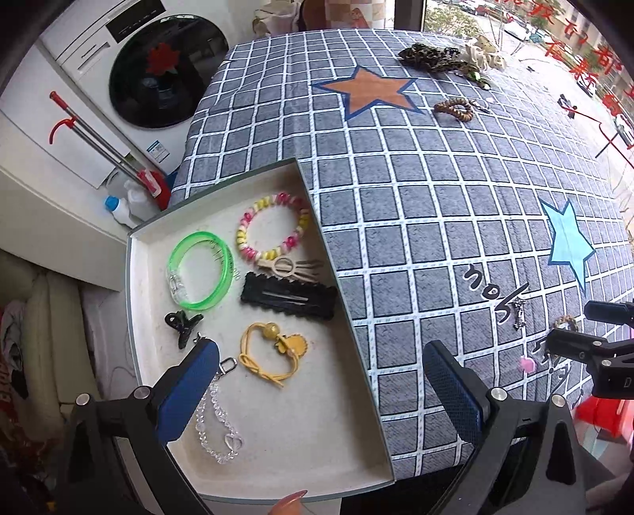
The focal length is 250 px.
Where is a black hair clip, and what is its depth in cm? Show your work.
Pixel: (293, 297)
Edge pixels: (243, 288), (334, 303)
Size in pixels = √((334 - 243)² + (303 - 288)²) = 92 px
Actual size ≈ 8.0 cm
Depth = focal length × actual size / size in pixels = 250 × 8.0 / 92 = 21.7 cm
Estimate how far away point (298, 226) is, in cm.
21.5
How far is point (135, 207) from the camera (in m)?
0.77
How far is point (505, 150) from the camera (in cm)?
22.8
